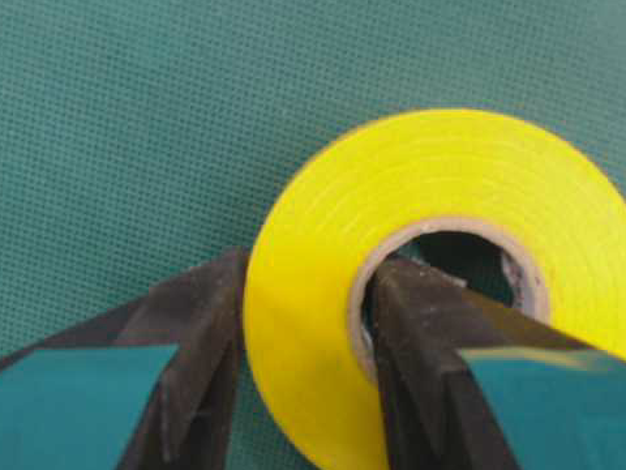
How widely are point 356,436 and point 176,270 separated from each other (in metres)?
0.048

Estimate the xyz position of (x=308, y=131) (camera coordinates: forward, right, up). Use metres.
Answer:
(0.163, -0.001, 0.020)

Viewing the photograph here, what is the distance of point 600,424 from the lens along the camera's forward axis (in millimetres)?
75

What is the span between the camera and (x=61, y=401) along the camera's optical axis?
7.9 cm

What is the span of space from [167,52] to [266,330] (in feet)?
0.188

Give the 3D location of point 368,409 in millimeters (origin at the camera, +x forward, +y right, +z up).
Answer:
(153, 10, -32)

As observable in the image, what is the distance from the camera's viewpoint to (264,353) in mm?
151

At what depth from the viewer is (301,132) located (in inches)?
6.41

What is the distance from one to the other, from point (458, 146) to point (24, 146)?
84 mm

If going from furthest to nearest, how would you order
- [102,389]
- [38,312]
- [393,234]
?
[38,312] → [393,234] → [102,389]

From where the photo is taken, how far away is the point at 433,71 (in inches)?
6.34

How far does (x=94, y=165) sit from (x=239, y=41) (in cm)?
3.8

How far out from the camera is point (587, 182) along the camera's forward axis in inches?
5.73

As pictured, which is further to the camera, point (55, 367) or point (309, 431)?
point (309, 431)

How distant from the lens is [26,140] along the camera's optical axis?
0.163 metres

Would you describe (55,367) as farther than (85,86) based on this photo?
No

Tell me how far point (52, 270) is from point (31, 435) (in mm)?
98

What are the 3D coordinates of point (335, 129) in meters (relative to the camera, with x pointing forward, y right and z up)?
(0.163, 0.004, 0.021)

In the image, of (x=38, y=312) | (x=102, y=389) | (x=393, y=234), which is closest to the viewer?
(x=102, y=389)

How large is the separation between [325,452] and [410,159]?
2.21 inches

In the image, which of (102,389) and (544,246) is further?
(544,246)

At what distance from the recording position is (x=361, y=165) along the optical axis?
145mm

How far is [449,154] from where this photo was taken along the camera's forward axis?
14.5 cm
